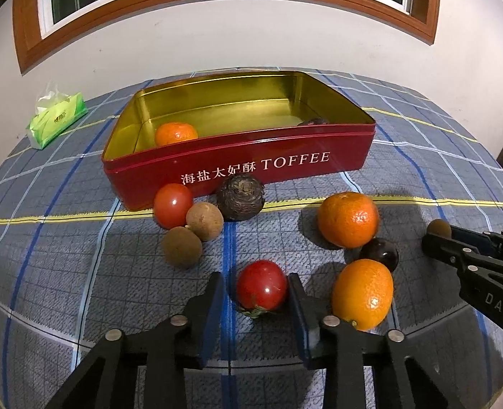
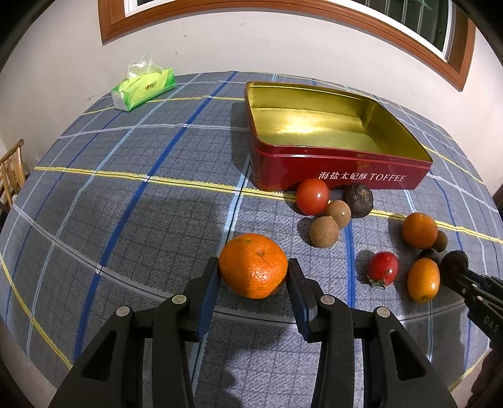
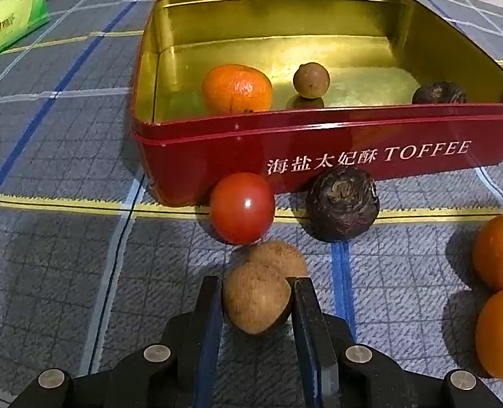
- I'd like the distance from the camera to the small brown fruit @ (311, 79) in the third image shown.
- 215 mm.
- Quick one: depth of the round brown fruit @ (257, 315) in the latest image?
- 108 mm.
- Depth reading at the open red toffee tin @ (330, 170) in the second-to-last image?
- 161 mm.
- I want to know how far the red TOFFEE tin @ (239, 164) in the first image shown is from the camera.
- 162 mm.
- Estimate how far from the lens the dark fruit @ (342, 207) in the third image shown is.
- 151 mm.
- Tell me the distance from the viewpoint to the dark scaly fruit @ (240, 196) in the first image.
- 147 mm.
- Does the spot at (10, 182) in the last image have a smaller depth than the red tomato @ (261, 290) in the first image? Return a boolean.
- False
